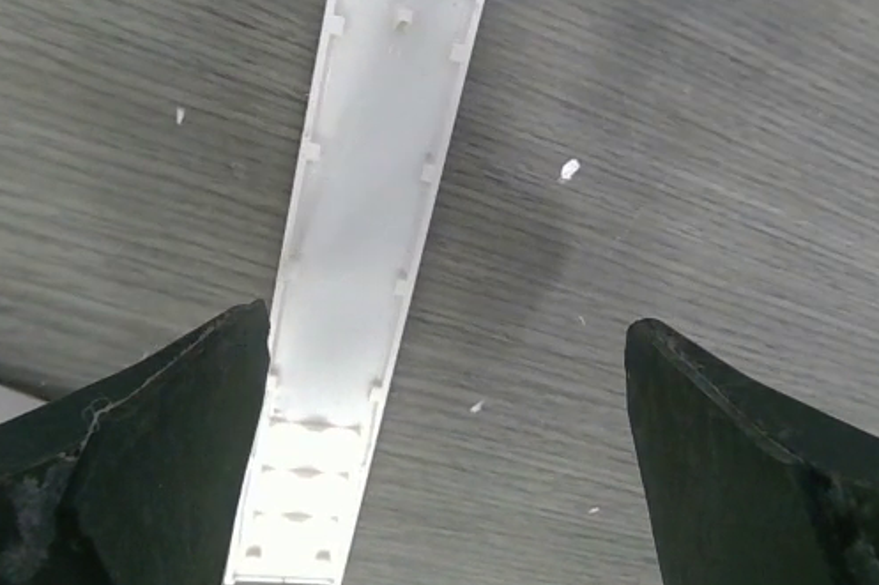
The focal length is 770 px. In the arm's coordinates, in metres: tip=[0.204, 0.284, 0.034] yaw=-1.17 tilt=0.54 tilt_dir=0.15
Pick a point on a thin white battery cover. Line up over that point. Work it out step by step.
Thin white battery cover: at (368, 262)
Where the gripper would land: (429, 285)
Error right in the image ≈ -0.013 m
Error up in the image ≈ 0.007 m
Image right, in the arm's axes = (cos(yaw), sin(yaw)) = (cos(-1.17), sin(-1.17)) = (0.390, -0.921)
Image up, in the arm's axes = (-sin(yaw), cos(yaw)) = (0.921, 0.390)
Move = error right × image right + error up × image up = -0.013 × (0.390, -0.921) + 0.007 × (0.921, 0.390) = (0.001, 0.015) m
Target = tip + move = (0.204, 0.284) + (0.001, 0.015) = (0.205, 0.299) m
Length of the move = √(0.001² + 0.015²) = 0.015 m
Already lined up (within 0.02 m)? 0.015 < 0.02, so yes
